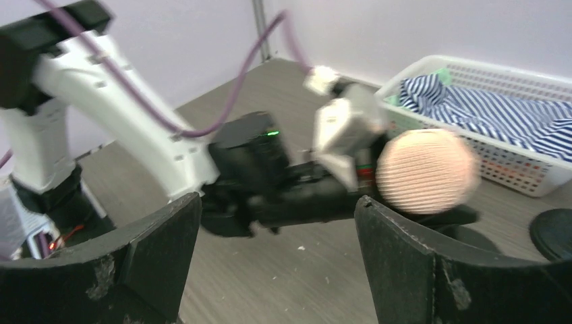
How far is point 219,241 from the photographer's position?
0.49m

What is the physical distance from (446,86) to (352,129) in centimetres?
55.4

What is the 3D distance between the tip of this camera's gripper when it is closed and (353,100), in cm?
9.8

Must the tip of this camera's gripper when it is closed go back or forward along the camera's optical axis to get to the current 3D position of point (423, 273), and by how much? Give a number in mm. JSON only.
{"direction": "back", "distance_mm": 71}

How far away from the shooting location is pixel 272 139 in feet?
0.81

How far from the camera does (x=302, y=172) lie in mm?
277

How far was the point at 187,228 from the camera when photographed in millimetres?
129

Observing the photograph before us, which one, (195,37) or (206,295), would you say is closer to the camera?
(206,295)

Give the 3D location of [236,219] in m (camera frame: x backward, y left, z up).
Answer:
(-0.296, 0.047, -0.054)

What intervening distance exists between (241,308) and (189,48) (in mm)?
765

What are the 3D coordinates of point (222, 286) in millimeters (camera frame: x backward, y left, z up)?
(-427, 87, -177)

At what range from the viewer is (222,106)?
82.5 cm

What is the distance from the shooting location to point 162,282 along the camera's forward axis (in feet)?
0.34

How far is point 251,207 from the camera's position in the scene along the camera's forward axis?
0.29m

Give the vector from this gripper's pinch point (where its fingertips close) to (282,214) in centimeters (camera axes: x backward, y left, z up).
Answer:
(-13.3, -0.4, -2.9)

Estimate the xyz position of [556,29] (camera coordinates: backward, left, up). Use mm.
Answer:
(-520, -492, 245)

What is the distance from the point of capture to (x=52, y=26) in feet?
0.76

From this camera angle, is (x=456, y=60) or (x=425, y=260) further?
(x=456, y=60)

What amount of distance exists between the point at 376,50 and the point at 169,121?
67.7 cm

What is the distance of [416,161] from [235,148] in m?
0.14

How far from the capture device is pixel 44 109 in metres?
0.32

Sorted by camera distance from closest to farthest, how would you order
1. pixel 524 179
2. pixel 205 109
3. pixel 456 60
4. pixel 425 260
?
pixel 425 260 < pixel 524 179 < pixel 456 60 < pixel 205 109

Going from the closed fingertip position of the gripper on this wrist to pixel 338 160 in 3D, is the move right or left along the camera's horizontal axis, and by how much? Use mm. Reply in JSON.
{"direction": "right", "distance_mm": 45}

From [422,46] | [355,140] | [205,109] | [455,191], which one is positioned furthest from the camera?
[205,109]

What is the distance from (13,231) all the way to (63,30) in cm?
52.2

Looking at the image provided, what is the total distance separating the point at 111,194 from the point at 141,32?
1.457 feet

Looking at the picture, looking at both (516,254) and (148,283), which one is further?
(516,254)
